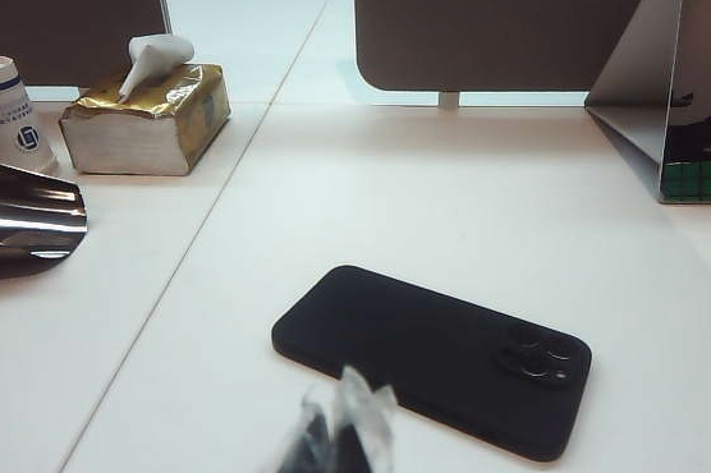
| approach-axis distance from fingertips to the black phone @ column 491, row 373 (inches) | 5.9 |
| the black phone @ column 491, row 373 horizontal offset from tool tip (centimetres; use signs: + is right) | +6.0 |
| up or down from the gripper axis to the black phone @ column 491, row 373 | down |
